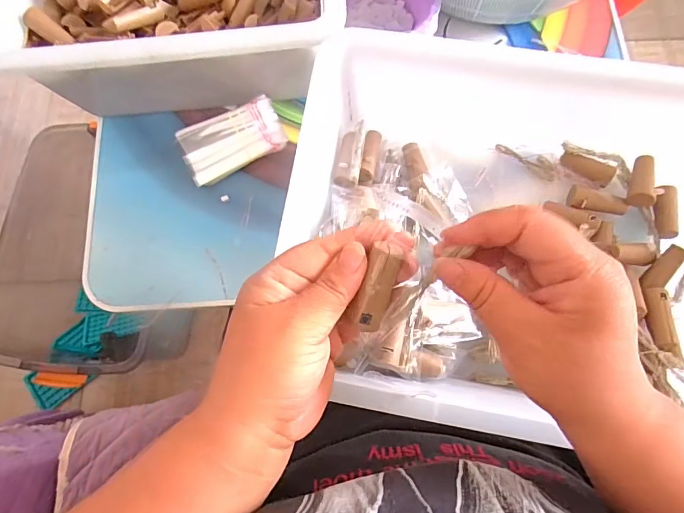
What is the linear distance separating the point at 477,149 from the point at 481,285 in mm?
271

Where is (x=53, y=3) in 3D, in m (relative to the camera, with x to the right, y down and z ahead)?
(-0.283, -0.248, 0.417)

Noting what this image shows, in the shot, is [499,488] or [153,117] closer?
[499,488]

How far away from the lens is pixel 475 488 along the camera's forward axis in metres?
0.214

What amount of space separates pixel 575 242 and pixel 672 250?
27.0 centimetres

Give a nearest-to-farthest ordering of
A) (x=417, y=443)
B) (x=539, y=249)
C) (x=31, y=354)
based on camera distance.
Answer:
(x=539, y=249) → (x=417, y=443) → (x=31, y=354)

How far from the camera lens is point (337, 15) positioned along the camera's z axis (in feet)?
1.182

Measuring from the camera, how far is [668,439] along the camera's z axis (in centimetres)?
18.9

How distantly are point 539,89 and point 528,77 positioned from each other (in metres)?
0.018

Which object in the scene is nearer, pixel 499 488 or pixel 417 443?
pixel 499 488

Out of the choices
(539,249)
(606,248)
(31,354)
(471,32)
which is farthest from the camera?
(31,354)

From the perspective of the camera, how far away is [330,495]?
8.49 inches

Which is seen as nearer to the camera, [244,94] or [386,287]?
[386,287]

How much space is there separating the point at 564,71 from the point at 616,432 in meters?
0.395

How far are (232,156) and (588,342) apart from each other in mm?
367

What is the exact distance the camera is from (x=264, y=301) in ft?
0.722

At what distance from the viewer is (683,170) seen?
38.4cm

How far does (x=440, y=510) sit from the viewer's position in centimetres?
20.0

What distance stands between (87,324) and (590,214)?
903 mm

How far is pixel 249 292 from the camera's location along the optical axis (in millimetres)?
224

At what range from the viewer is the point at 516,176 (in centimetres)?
42.7

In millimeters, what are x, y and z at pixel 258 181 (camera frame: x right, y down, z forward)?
(-89, -79, 449)

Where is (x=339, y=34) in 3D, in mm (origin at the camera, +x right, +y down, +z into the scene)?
(-2, -186, 356)
